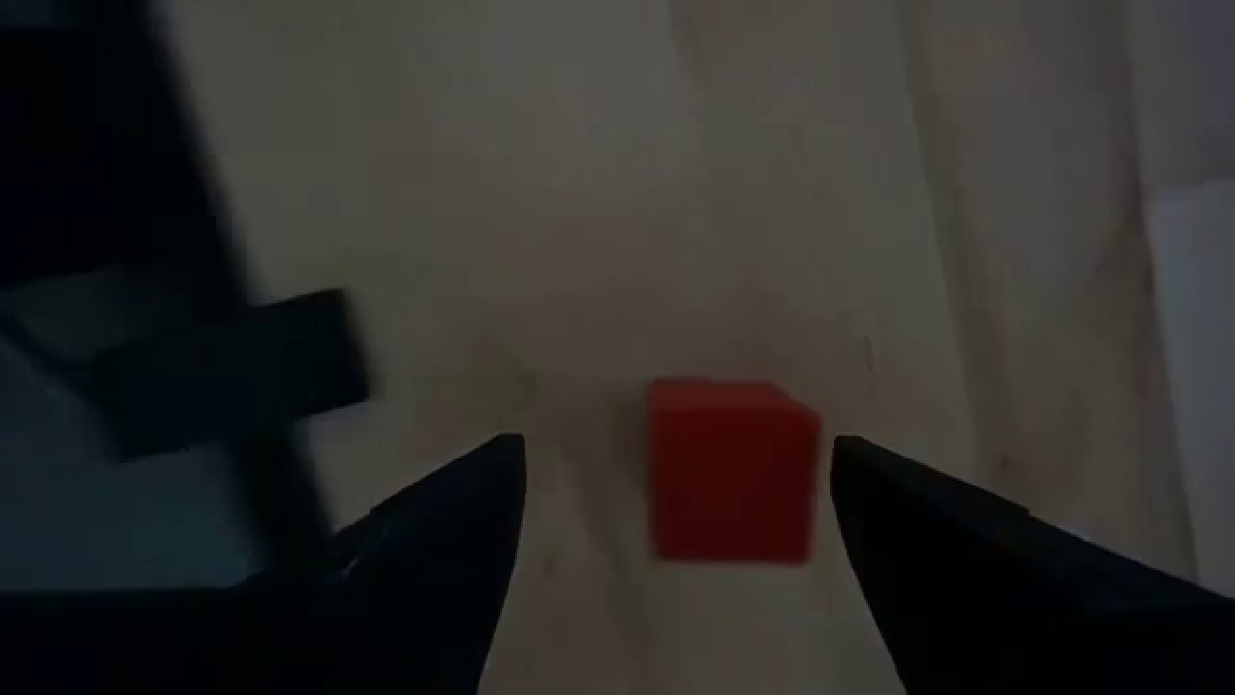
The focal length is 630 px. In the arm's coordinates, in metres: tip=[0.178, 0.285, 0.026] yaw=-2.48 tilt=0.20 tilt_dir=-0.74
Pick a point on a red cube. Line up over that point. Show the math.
Red cube: pixel (728, 470)
Where the gripper would land: (680, 436)
Offset right in the image ≈ 0.009 m
Offset up in the image ≈ -0.007 m
Image right, in the arm's axes = (cos(yaw), sin(yaw)) = (cos(-2.48), sin(-2.48)) = (-0.789, -0.614)
Image up, in the arm's axes = (-sin(yaw), cos(yaw)) = (0.614, -0.789)
Move = offset right × image right + offset up × image up = 0.009 × (-0.789, -0.614) + (-0.007) × (0.614, -0.789) = (-0.011, 0.000) m
New position = tip + move = (0.178, 0.285) + (-0.011, 0.000) = (0.167, 0.285) m
Distance to move = √((-0.011)² + 0.000²) = 0.011 m
Already lined up (within 0.02 m)? 0.011 < 0.02, so yes
